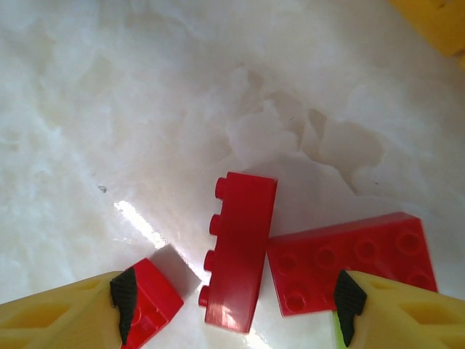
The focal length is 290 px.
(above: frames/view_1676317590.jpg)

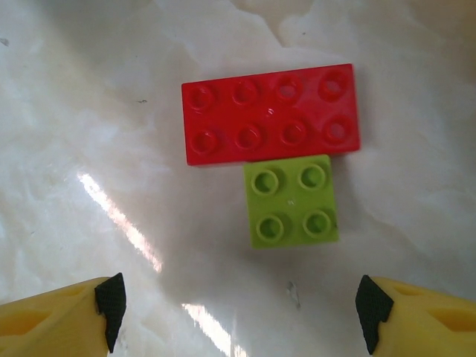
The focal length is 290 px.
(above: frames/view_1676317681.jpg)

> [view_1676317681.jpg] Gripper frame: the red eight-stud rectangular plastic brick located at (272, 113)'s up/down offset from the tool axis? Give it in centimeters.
4.9 cm up.
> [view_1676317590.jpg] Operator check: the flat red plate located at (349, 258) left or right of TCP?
Right.
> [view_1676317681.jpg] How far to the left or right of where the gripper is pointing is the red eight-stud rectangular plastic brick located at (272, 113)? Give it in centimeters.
1.2 cm to the right.
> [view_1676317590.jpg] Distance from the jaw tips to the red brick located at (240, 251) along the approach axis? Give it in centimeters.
Approx. 2.2 cm.
